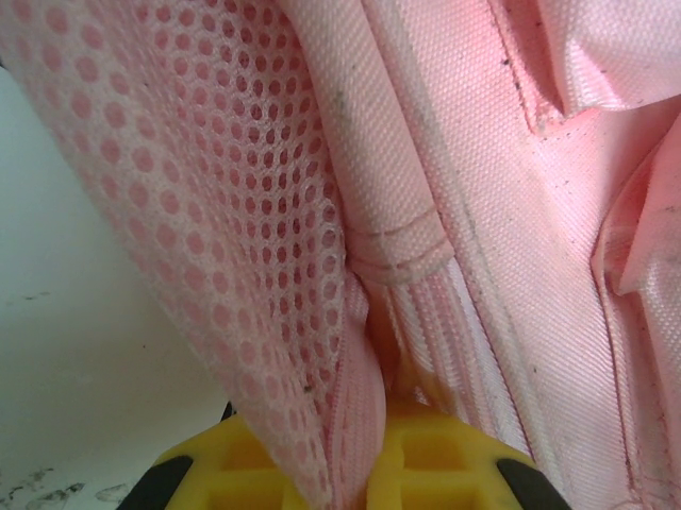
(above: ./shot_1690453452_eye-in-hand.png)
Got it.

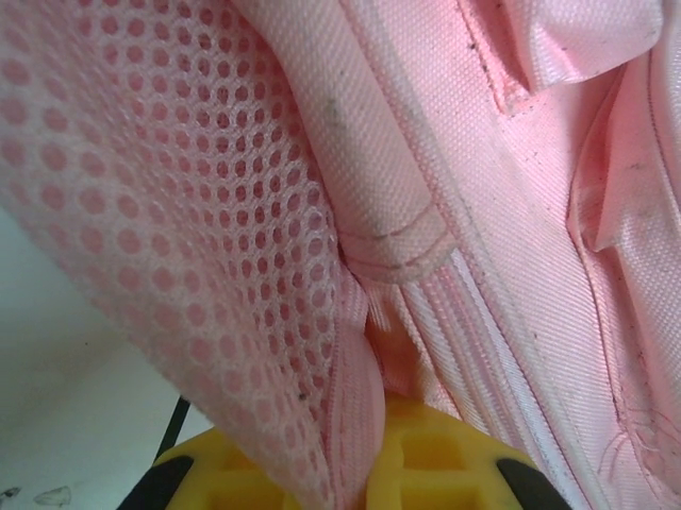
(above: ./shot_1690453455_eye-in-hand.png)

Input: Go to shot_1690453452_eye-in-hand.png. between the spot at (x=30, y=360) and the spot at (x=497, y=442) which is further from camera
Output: spot at (x=30, y=360)
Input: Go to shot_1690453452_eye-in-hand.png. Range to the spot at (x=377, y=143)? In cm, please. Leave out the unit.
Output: 7.3
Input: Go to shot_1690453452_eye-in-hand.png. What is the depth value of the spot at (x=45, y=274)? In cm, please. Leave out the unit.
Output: 9.7
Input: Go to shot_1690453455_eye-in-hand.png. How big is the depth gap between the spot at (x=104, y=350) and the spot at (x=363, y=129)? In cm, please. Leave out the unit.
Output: 3.5
